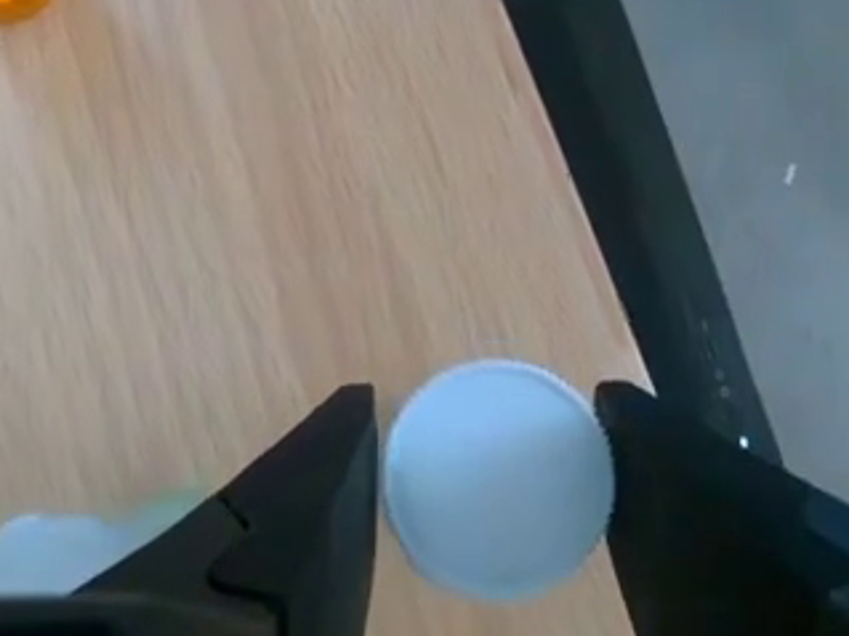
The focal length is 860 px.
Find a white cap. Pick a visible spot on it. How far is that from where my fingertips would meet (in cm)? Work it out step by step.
Where the fingertips would meet: at (499, 415), depth ≈ 10.9 cm
White cap: at (496, 472), depth ≈ 9.5 cm
Forward = object depth - fingertip depth = 9.5 - 10.9 = -1.4 cm
Right of the fingertips ≈ -0.2 cm
Down from the fingertips ≈ 0.4 cm
Total distance = √(forward² + right² + down²) = √((-1.4)² + (-0.2)² + 0.4²) = 1.5 cm
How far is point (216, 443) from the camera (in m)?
0.155
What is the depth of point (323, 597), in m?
0.073
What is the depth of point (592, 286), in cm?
16.4
